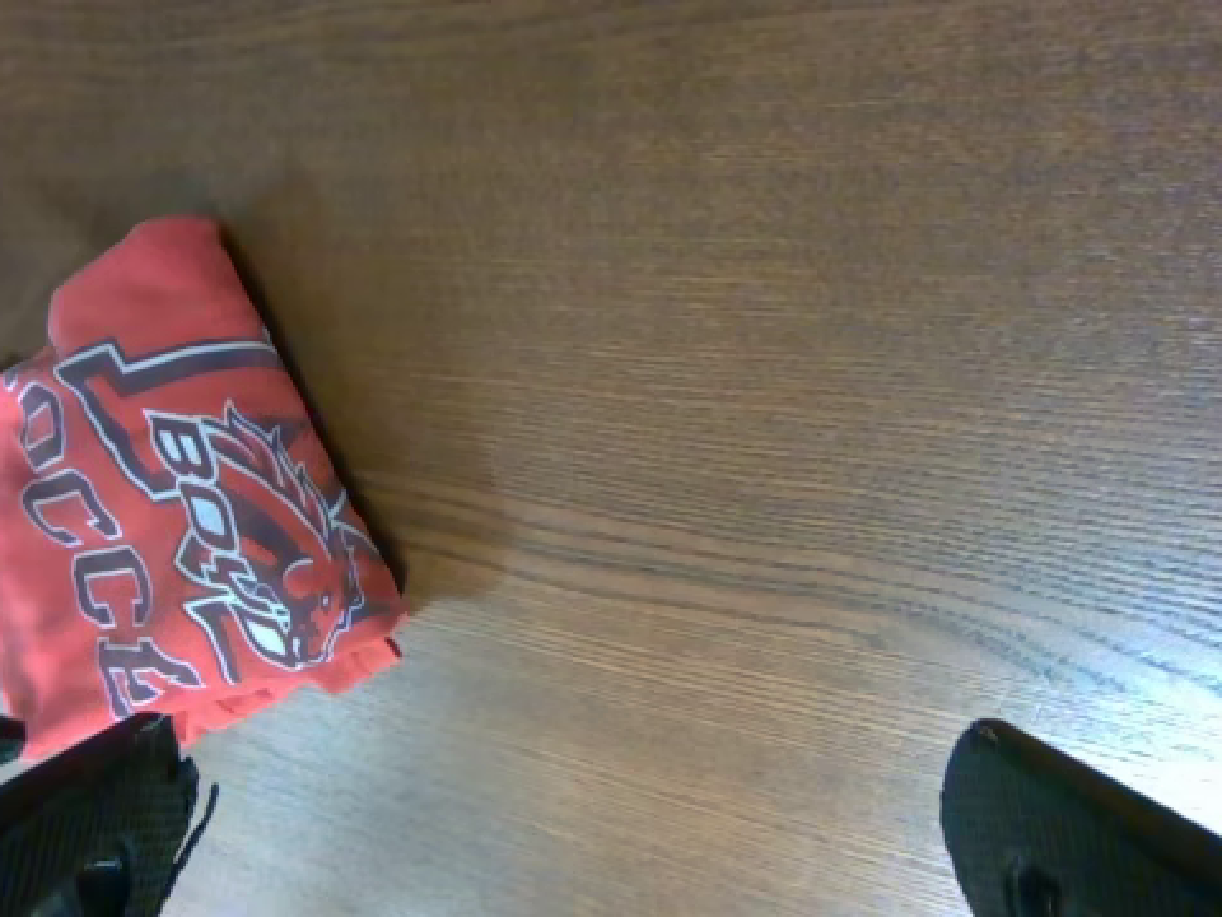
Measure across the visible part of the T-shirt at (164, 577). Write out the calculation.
True span ≈ 15.3 cm
Edges: (50, 347), (235, 719)
Span in the image = √((235 - 50)² + (719 - 347)²) = 415 px
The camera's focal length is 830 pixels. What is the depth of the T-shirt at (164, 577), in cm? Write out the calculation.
Depth = focal length × true span / span in the image = 830 × 15.3 / 415 = 30.6 cm
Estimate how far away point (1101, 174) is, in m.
0.193
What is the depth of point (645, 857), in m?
0.301
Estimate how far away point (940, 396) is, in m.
0.220
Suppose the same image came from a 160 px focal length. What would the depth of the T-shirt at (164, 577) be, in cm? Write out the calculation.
Depth = focal length × true span / span in the image = 160 × 15.3 / 415 = 5.9 cm
